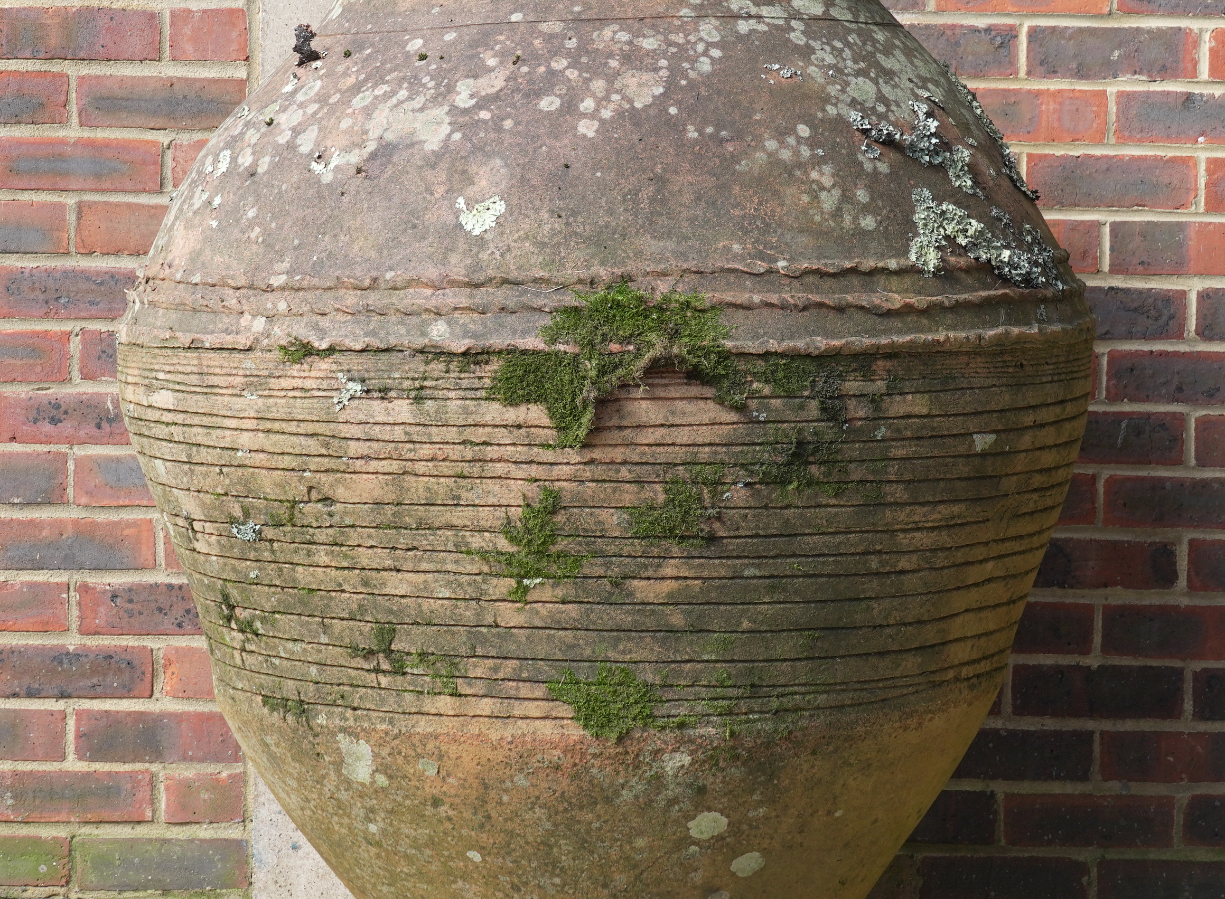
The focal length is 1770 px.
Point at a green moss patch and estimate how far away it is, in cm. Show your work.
Pixel: (533, 548)
Endpoints: (519, 601), (551, 488)
Apparent size = sqrt((551 - 519)^2 + (601 - 488)^2) = 117 px
True size ≈ 10.5 cm
Distance = focal length * true size / apparent size = 1770 * 10.5 / 117 = 158.8 cm
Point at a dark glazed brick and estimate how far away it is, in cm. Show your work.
Pixel: (157, 101)
Endpoints: (77, 101), (242, 101)
Apparent size = 242 - 77 = 165 px
True size ≈ 21.3 cm
Distance = focal length * true size / apparent size = 1770 * 21.3 / 165 = 228.5 cm
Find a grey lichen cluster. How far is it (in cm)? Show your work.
Pixel: (981, 243)
Endpoints: (914, 219), (1057, 270)
Apparent size = sqrt((1057 - 914)^2 + (270 - 219)^2) = 152 px
True size ≈ 14.2 cm
Distance = focal length * true size / apparent size = 1770 * 14.2 / 152 = 165.4 cm
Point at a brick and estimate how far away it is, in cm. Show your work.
Pixel: (1096, 691)
Endpoints: (1012, 690), (1181, 692)
Apparent size = sqrt((1181 - 1012)^2 + (692 - 690)^2) = 169 px
True size ≈ 22.5 cm
Distance = focal length * true size / apparent size = 1770 * 22.5 / 169 = 235.7 cm
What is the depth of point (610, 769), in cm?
162.4
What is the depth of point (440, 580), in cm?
160.4
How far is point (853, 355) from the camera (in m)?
1.58
